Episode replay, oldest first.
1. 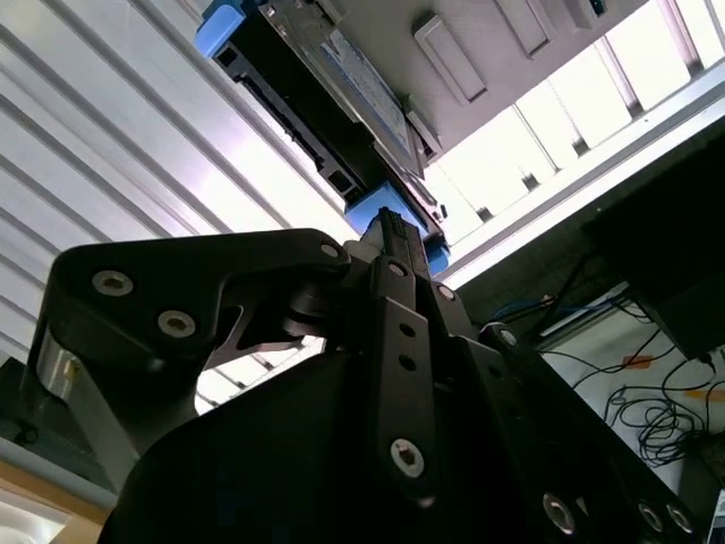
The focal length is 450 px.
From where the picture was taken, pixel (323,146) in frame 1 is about 6 inches away.
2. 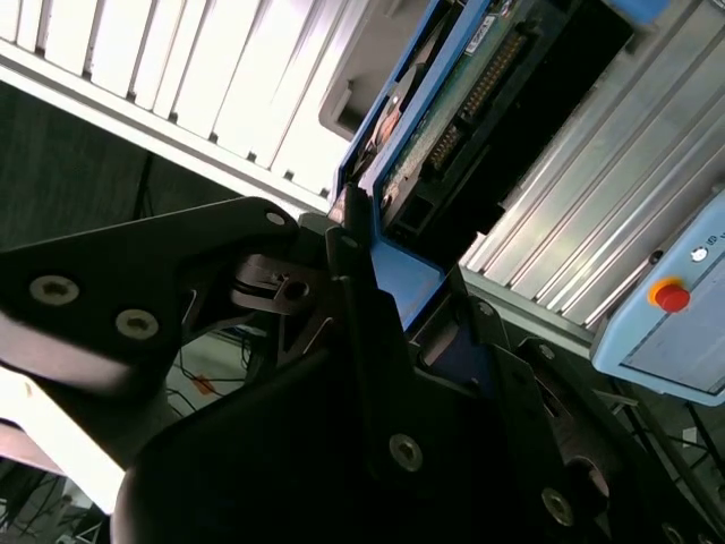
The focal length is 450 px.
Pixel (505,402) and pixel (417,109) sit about 4 inches from each other.
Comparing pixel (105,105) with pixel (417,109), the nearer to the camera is pixel (417,109).
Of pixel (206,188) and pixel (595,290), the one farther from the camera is pixel (206,188).
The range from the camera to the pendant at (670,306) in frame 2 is 18 inches.
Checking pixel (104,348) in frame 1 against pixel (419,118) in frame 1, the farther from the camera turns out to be pixel (419,118) in frame 1.
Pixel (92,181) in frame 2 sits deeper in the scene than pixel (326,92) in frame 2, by 35 inches.
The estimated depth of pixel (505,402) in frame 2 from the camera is 3 inches.
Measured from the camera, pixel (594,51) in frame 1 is 11 inches away.
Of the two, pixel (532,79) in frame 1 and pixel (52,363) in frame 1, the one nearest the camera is pixel (52,363) in frame 1.
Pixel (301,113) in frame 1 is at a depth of 6 inches.
